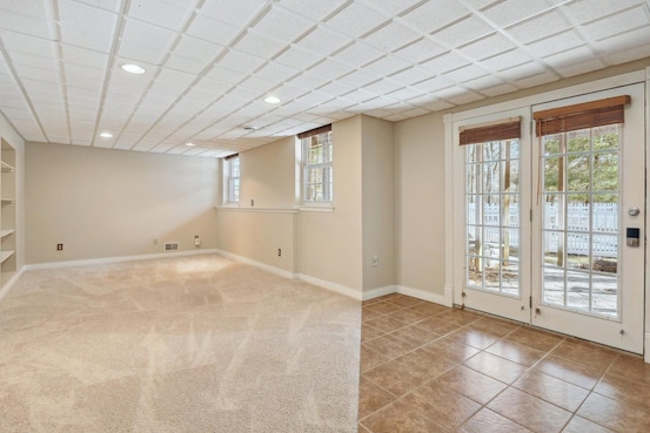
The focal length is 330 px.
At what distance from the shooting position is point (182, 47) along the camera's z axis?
7.91 feet

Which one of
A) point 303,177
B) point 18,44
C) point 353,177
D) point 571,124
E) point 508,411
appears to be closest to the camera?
point 508,411

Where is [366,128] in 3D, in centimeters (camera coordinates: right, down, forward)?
(53, -112, 421)

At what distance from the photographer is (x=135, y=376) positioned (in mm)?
2297

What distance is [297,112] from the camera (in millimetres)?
4080

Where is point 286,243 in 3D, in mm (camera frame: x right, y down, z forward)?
(-642, 448, 5498)

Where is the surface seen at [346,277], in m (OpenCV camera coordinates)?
(0.28, 0.82, 4.41)

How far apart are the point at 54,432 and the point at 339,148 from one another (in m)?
3.81

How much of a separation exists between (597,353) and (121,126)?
6.12 meters

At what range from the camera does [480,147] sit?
3.62 metres

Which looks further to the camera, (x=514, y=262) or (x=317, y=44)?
(x=514, y=262)

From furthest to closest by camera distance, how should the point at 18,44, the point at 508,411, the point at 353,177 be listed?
the point at 353,177 > the point at 18,44 > the point at 508,411

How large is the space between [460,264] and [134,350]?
334 centimetres

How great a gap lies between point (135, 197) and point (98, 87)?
430 centimetres

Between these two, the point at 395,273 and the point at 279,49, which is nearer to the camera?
the point at 279,49

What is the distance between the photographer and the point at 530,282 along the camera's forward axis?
323 cm

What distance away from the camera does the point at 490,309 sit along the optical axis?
3.56m

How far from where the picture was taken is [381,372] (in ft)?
7.81

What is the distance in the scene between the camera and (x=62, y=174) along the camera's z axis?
249 inches

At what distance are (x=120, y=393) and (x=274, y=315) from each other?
1.68 metres

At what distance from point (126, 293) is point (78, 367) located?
2177 millimetres

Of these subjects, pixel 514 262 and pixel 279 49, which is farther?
pixel 514 262

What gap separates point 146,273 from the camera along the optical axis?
566 centimetres
